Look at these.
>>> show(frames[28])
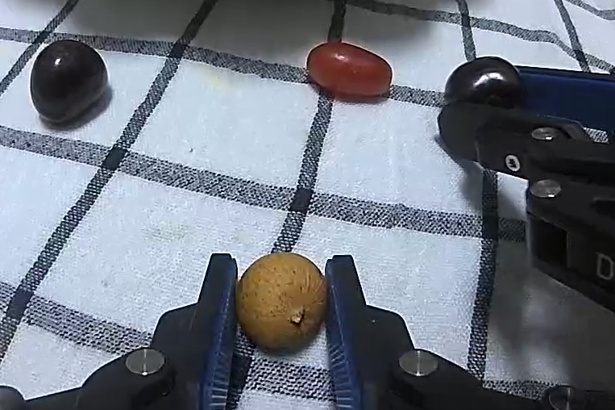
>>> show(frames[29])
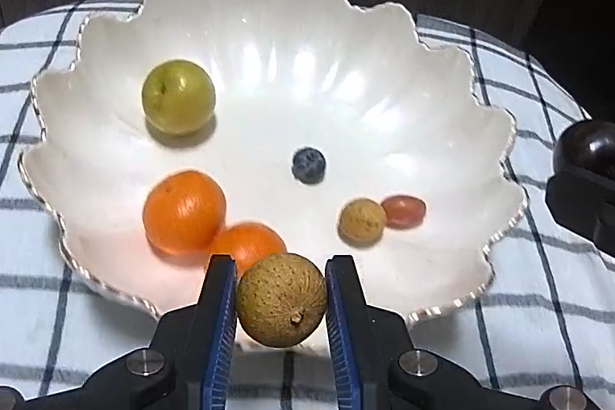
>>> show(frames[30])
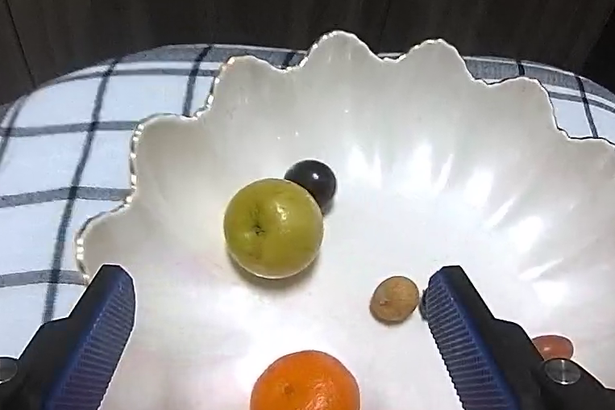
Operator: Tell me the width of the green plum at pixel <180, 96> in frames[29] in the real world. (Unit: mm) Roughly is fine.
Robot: 46 mm.
